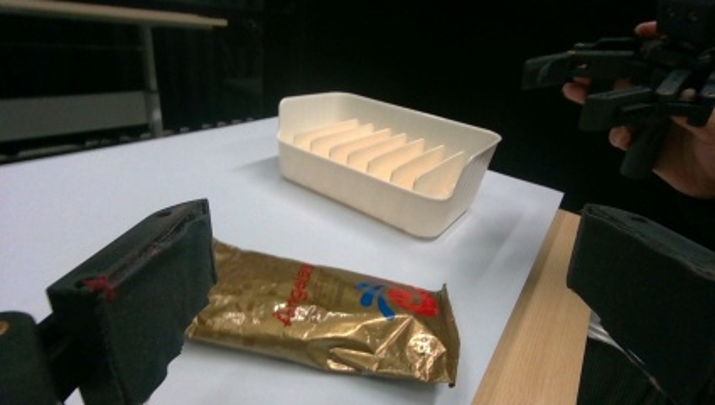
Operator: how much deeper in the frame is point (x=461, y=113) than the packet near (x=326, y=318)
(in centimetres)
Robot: 73.0 cm
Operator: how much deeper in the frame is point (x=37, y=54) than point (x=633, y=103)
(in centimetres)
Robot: 140.2 cm
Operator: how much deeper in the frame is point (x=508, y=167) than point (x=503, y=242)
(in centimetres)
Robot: 50.8 cm
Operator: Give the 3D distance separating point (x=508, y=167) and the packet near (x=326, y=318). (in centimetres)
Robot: 78.8 cm
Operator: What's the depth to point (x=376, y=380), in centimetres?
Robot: 21.7 cm
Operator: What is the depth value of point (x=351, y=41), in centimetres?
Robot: 118.8 cm
